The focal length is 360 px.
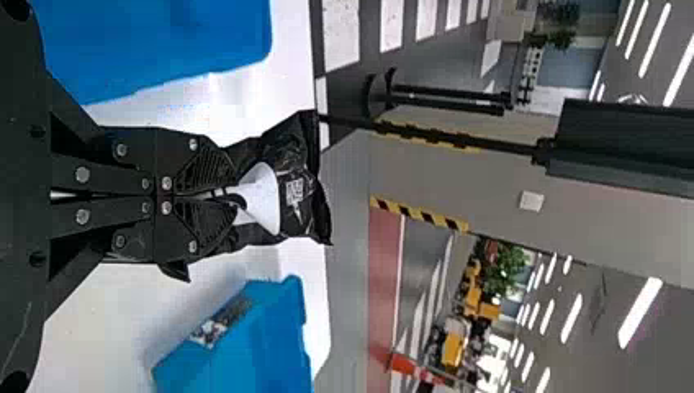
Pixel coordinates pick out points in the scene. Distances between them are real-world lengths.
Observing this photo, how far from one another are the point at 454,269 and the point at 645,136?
25.517 ft

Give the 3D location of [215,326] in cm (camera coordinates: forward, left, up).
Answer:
(45.4, 17.0, -17.0)

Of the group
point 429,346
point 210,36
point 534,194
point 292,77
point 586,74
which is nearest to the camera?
point 210,36

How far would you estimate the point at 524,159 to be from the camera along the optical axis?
219.9cm

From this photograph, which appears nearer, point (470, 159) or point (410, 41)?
point (470, 159)

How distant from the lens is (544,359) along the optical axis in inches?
269.14

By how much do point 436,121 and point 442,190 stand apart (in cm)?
50.1

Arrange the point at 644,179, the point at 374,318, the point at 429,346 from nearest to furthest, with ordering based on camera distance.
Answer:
the point at 644,179 < the point at 374,318 < the point at 429,346

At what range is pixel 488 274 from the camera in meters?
10.507

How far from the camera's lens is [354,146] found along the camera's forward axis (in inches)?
96.72

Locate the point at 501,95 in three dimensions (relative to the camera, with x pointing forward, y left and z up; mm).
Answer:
(2394, -1047, 676)

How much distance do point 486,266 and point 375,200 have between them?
350.49 inches

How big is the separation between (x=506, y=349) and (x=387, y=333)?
6.132 metres

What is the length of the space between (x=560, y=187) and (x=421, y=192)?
893 mm

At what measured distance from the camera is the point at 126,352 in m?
0.384

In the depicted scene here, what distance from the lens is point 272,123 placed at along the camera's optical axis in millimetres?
516

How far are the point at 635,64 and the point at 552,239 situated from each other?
697.9cm

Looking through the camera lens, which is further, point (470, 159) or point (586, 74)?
point (586, 74)

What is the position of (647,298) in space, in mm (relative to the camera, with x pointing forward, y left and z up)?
(4015, -3433, -1189)

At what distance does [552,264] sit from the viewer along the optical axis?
8.781 meters

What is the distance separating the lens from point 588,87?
10.801 meters

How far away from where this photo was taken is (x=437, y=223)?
2.674 metres
